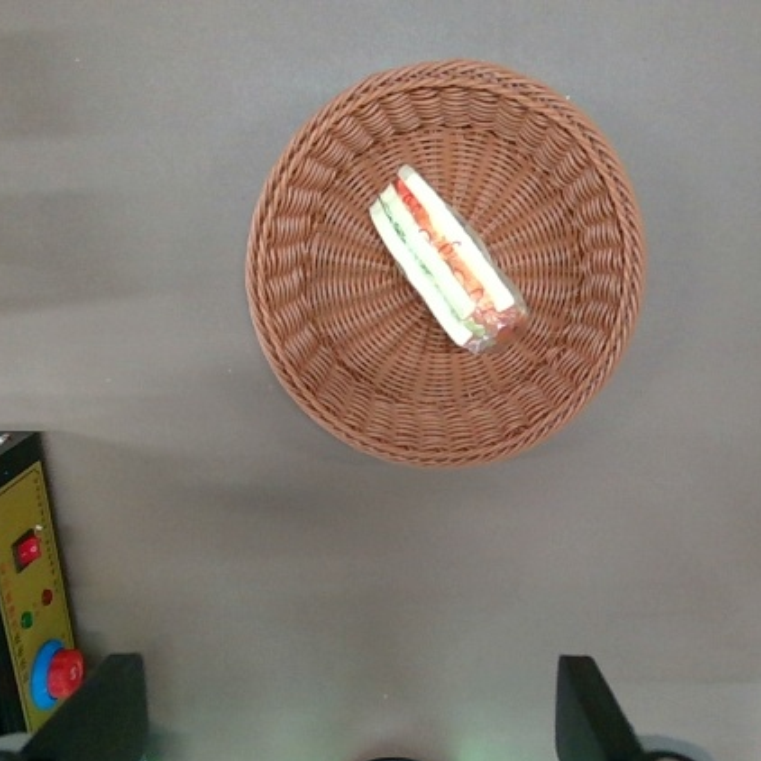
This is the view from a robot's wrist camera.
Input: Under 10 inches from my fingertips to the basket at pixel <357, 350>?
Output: no
